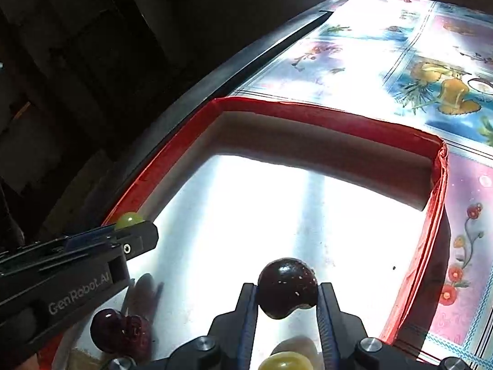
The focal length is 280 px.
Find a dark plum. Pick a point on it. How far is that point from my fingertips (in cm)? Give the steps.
Where the fingertips would meet: pixel (287, 298), depth ≈ 12.9 cm
Dark plum: pixel (287, 282), depth ≈ 11.7 cm
Ahead = object depth − fingertip depth = 11.7 − 12.9 = -1.2 cm
Right of the fingertips ≈ 0.0 cm
Down from the fingertips ≈ -1.1 cm
Distance = √(ahead² + right² + down²) = √((-1.2)² + 0.0² + (-1.1)²) = 1.6 cm
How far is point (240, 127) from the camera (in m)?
0.238
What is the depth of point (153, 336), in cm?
15.6
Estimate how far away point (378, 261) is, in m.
0.149
